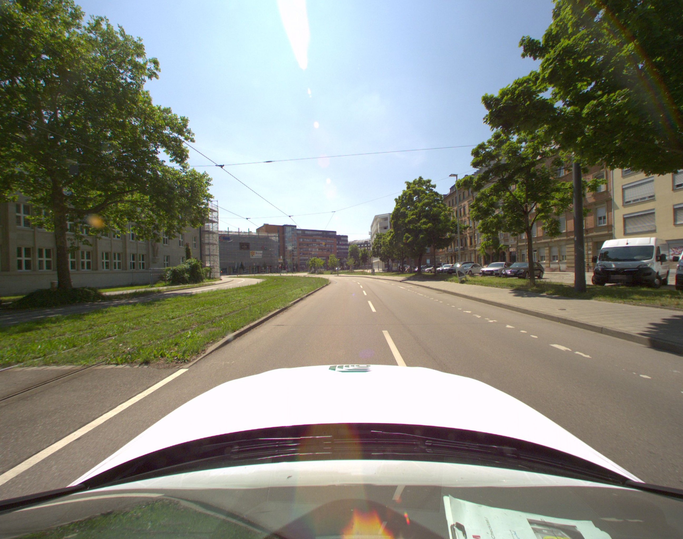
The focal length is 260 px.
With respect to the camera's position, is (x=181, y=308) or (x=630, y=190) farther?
(x=630, y=190)

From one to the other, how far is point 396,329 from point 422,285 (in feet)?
52.2

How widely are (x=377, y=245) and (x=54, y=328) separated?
63.6 m

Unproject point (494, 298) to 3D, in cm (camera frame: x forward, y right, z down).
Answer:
(1137, 660, 134)

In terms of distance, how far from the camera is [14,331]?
7003 millimetres

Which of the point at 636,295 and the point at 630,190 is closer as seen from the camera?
the point at 636,295

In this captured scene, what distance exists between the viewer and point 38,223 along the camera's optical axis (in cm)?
1886

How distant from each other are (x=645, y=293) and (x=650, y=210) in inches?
791

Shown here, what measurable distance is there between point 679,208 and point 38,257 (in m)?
52.3

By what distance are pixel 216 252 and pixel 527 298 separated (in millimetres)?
47284

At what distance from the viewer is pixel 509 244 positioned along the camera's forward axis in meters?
41.1

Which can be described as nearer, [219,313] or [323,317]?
[323,317]

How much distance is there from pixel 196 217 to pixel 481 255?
46.8 meters

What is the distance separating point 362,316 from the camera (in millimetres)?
8440

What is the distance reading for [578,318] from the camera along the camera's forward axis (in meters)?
6.89

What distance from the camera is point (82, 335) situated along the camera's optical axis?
6.39 meters

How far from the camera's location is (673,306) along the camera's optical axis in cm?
707

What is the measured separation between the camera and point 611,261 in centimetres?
1252

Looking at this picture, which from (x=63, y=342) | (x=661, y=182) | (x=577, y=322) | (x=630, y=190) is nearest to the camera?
(x=63, y=342)

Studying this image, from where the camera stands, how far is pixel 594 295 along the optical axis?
9.59 metres

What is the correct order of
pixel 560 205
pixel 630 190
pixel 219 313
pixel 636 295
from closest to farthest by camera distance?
pixel 219 313
pixel 636 295
pixel 560 205
pixel 630 190

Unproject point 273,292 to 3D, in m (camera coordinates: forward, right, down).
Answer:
(17.20, -4.92, 1.59)

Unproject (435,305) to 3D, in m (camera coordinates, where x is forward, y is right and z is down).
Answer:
(10.73, 3.74, 1.56)
